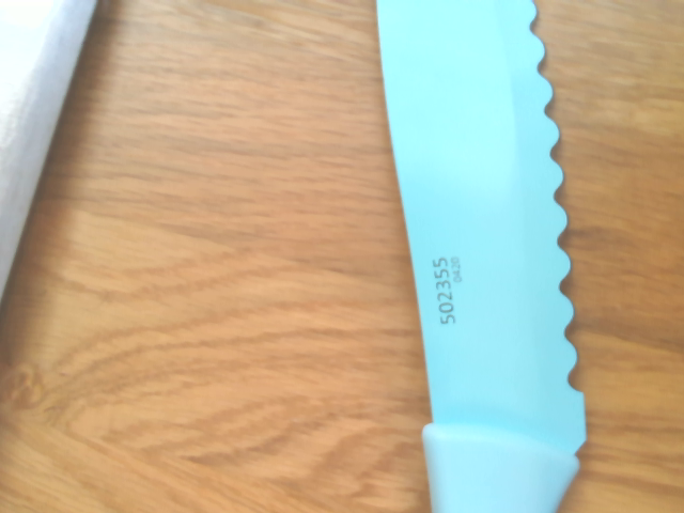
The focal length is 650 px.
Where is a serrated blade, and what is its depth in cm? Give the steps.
Pixel: (481, 214)
Edge pixels: (413, 262), (559, 246)
Size in pixels = sqrt((559 - 413)^2 + (262 - 246)^2) = 147 px
Physical size: about 3.2 cm
Depth = focal length * physical size / size in pixels = 650 * 3.2 / 147 = 14.1 cm
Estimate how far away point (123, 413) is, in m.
0.15
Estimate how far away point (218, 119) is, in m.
0.15
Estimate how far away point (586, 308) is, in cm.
14.7
